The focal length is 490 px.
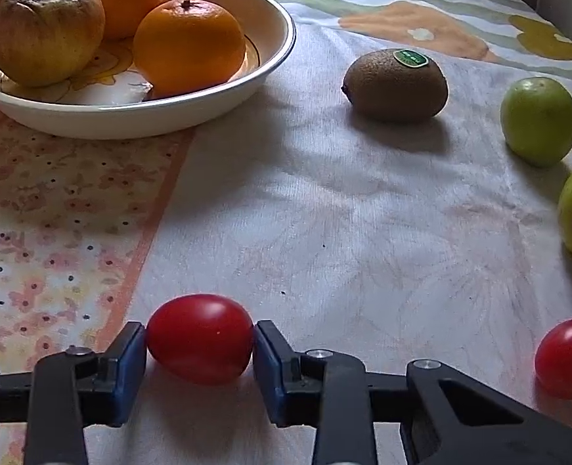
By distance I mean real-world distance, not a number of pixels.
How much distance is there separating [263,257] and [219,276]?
20mm

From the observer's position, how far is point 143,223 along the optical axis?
0.654 ft

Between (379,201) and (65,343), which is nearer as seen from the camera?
(65,343)

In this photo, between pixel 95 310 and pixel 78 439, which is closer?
pixel 78 439

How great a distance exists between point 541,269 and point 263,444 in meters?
0.156

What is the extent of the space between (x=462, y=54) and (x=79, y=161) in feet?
2.453

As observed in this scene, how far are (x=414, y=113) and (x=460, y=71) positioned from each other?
106 mm

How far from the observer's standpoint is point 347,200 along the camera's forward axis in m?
0.226

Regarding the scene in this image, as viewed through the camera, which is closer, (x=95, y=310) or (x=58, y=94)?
(x=95, y=310)

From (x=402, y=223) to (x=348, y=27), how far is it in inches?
25.95

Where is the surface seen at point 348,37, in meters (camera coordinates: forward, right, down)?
(0.346, 0.051, -0.145)

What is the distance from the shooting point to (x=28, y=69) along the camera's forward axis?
0.737ft

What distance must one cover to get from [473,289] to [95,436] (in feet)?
0.525

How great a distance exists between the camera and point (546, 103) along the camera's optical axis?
0.251 meters

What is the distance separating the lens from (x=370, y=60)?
26.3cm

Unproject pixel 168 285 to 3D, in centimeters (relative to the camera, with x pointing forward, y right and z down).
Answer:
(18.1, -4.4, 2.0)

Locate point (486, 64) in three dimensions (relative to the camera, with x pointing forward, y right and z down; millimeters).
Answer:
(357, 166, -132)

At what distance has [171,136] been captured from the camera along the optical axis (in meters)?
0.239

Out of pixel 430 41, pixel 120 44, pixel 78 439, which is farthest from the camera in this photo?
pixel 430 41

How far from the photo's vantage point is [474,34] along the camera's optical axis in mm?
849

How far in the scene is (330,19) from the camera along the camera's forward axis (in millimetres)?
807

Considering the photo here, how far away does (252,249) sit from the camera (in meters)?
0.199

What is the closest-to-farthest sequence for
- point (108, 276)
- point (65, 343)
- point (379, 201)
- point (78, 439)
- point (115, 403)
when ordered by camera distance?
point (78, 439) < point (115, 403) < point (65, 343) < point (108, 276) < point (379, 201)
